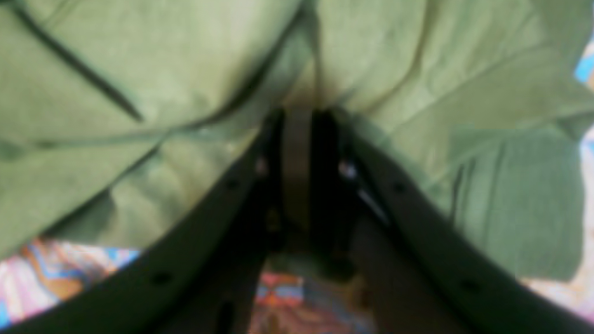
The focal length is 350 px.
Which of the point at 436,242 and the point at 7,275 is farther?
the point at 7,275

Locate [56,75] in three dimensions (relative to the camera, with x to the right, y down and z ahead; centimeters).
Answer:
(-7.9, -3.0, 11.6)

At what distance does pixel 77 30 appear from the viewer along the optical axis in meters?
0.114

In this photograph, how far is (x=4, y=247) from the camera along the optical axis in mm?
129

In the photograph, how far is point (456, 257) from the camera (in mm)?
62

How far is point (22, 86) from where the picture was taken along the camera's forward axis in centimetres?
11.8

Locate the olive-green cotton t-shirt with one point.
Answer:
[171, 65]

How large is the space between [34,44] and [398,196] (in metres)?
0.124

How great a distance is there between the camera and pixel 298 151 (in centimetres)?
9.4

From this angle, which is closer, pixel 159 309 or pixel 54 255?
pixel 159 309

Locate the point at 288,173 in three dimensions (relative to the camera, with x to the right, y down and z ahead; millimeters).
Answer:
(-2, 2, 94)

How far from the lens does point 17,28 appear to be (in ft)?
0.380

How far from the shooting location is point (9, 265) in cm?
13.7

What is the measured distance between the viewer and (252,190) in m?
0.084

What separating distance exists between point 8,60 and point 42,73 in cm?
1.3

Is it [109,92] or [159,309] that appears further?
[109,92]

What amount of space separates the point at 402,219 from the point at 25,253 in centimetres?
14.0
